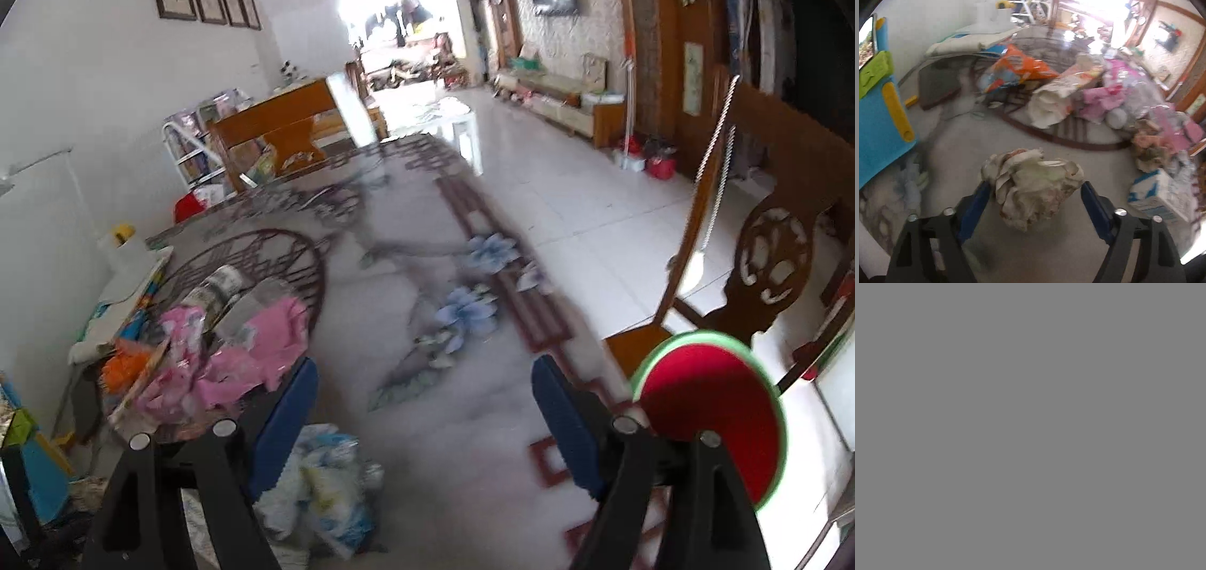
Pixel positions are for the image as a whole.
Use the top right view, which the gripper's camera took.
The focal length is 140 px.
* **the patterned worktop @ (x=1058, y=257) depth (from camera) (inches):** 4.2
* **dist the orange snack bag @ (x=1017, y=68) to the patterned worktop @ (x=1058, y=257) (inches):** 9.2
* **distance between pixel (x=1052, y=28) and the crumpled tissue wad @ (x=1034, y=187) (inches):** 28.5
